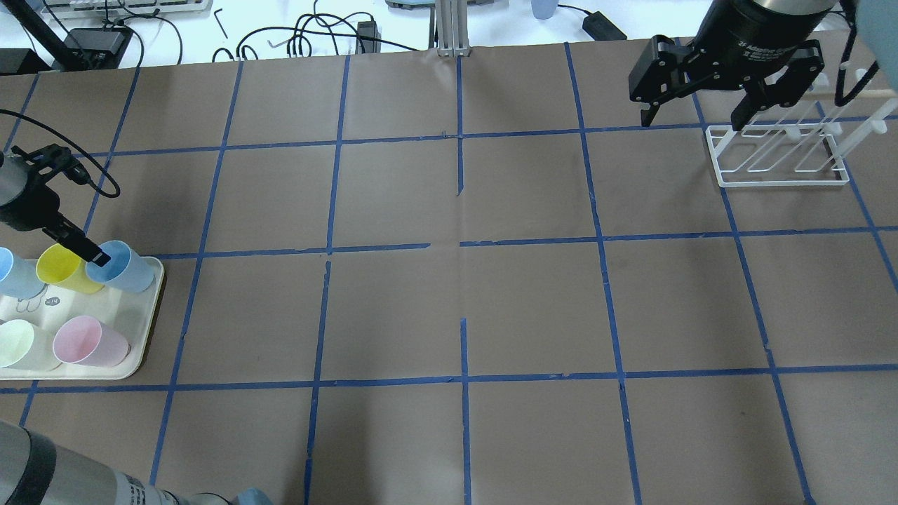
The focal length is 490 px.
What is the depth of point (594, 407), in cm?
75.7
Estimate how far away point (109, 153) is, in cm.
101.5
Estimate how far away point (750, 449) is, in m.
0.723
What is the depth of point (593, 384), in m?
0.770
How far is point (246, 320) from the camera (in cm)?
84.2
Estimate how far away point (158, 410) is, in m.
0.786
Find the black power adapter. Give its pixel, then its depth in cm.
(595, 25), 116.8 cm
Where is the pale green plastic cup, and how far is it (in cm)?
(24, 345), 79.6 cm
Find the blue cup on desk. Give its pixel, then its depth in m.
(541, 9), 1.184 m
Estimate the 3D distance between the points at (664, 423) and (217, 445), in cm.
69.0
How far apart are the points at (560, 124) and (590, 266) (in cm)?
30.8
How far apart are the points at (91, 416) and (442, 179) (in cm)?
71.4
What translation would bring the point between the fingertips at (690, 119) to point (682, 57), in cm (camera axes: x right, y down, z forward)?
-4.8, -3.1, -8.5
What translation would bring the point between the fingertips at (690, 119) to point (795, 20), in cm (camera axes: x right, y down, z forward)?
-0.4, -2.7, -16.0
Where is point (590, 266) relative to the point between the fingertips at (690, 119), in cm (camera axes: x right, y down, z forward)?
-0.6, 16.3, 34.7
